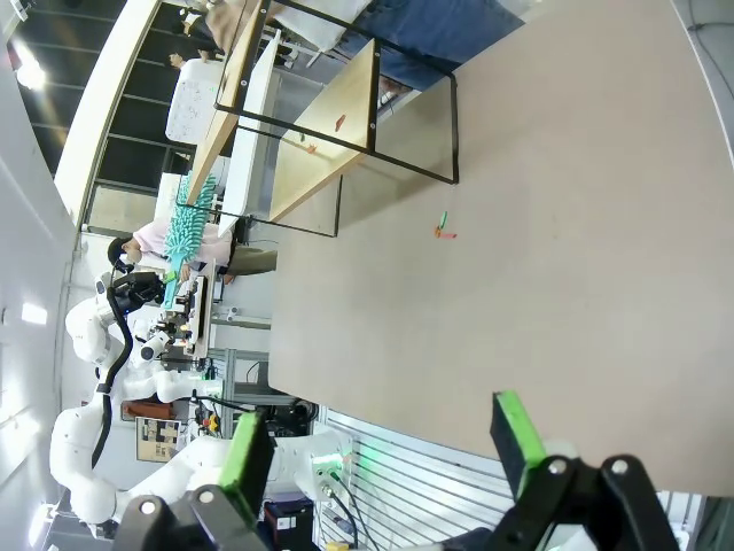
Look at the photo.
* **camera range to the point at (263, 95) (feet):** 6.3
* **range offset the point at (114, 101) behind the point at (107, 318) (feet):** 12.7
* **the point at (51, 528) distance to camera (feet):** 9.6
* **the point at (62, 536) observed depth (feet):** 9.7
